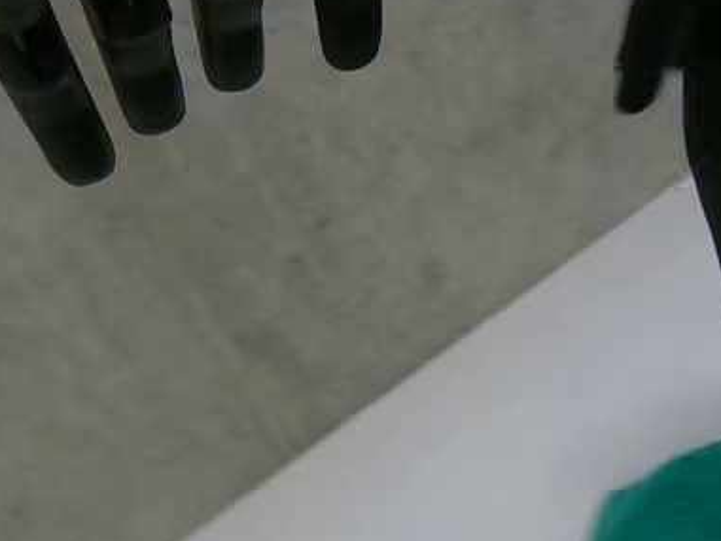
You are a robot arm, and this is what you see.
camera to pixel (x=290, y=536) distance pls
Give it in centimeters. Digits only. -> 49.7
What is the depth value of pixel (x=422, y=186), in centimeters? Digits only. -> 73.6
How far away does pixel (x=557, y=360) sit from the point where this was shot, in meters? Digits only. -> 0.536
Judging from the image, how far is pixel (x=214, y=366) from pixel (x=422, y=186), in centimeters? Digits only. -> 26.6
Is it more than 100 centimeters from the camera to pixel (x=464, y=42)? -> nope
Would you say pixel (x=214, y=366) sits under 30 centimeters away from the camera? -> nope
